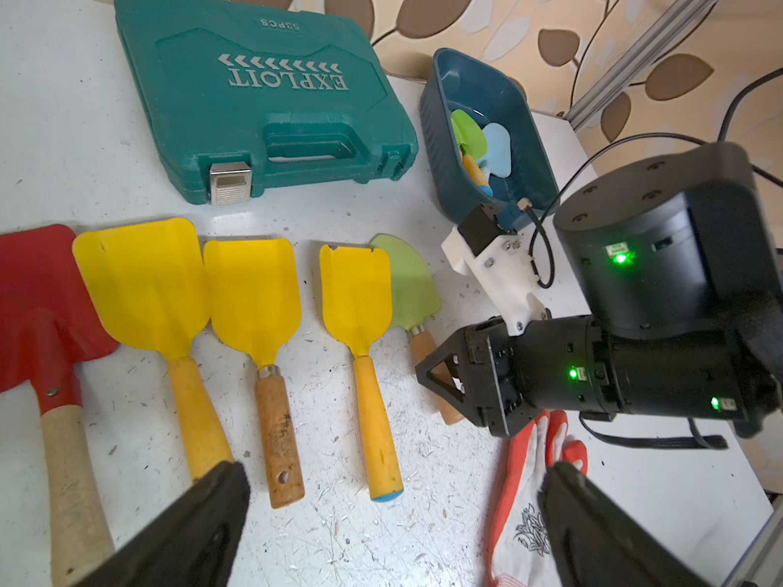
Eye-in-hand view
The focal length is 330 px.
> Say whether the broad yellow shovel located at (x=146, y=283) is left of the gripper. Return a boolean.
True
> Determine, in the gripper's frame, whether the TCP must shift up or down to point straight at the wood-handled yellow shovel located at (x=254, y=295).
Down
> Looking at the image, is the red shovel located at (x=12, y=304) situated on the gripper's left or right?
left
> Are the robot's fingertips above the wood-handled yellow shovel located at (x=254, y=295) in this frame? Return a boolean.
False
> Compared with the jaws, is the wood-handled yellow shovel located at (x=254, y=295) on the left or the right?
left
